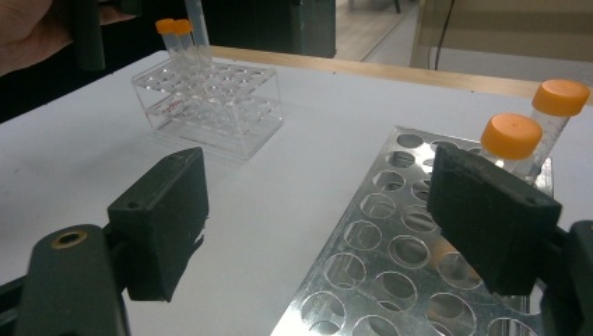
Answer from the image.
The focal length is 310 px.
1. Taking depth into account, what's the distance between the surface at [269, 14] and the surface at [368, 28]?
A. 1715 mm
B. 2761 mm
A
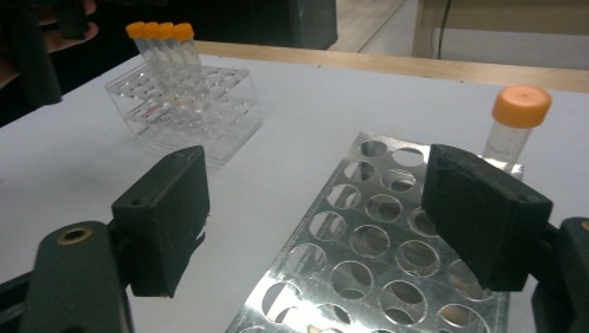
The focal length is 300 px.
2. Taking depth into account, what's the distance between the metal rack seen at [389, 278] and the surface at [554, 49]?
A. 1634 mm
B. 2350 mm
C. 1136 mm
B
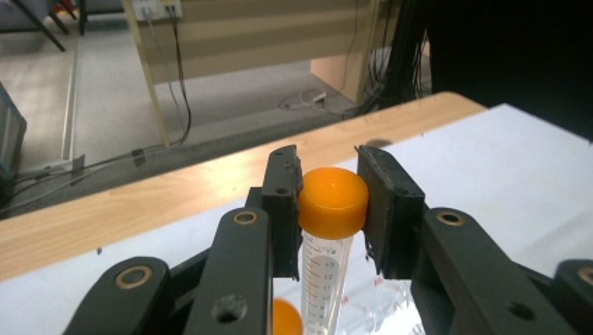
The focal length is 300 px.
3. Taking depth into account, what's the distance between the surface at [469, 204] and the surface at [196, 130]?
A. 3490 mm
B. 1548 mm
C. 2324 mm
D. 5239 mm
B
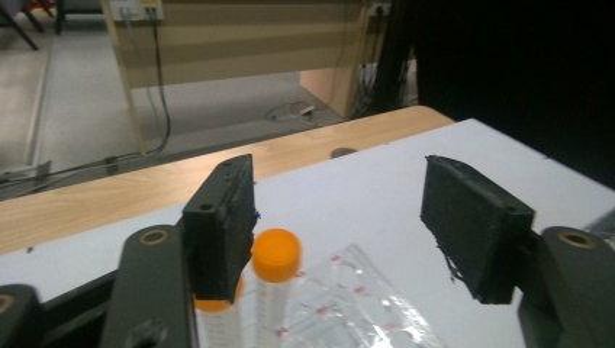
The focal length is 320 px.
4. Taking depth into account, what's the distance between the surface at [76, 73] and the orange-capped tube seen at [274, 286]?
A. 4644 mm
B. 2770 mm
B
